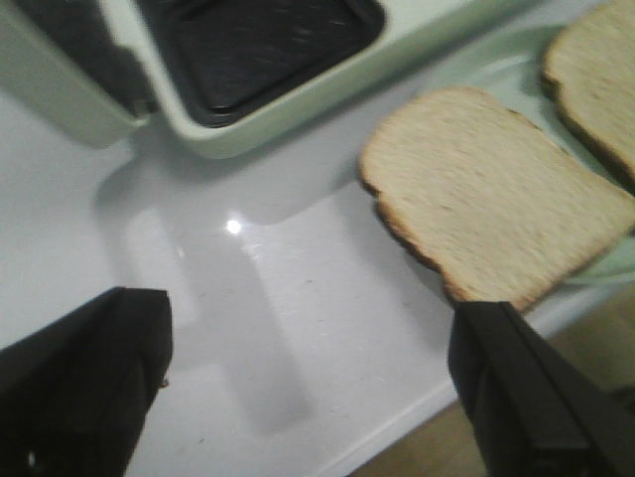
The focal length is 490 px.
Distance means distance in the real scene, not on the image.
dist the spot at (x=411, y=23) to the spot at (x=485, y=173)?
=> 4.1 inches
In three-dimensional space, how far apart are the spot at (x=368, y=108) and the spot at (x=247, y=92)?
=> 3.6 inches
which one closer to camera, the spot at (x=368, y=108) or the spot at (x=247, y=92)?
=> the spot at (x=247, y=92)
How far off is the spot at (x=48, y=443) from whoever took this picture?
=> 2.6 inches
